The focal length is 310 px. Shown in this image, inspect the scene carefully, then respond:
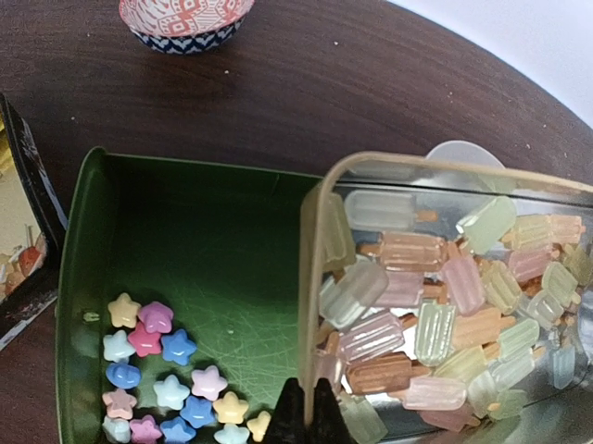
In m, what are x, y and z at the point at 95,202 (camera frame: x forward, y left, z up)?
(0.156, 0.123, 0.017)

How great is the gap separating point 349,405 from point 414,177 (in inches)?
3.64

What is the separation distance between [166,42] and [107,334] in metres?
0.214

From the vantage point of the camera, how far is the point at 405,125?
11.05 inches

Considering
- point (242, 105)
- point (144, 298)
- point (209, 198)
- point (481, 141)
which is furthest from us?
point (481, 141)

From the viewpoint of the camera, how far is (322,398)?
0.077 metres

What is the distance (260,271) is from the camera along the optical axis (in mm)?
214

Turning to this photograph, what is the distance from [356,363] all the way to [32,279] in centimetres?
18.0

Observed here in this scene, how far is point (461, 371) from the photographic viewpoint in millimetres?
116

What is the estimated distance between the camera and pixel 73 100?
210 millimetres

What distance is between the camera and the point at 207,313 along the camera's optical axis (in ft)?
0.651

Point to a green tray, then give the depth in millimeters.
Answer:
(223,268), 208 millimeters

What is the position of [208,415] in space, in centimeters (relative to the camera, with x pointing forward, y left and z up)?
(17.3, 6.3, -12.0)

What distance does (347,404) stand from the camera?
0.369 ft

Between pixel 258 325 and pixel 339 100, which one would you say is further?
pixel 339 100

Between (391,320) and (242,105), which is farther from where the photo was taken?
(242,105)

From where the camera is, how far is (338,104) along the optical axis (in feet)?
0.879

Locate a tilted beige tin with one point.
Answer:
(310, 278)

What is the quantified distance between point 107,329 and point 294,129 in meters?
0.209
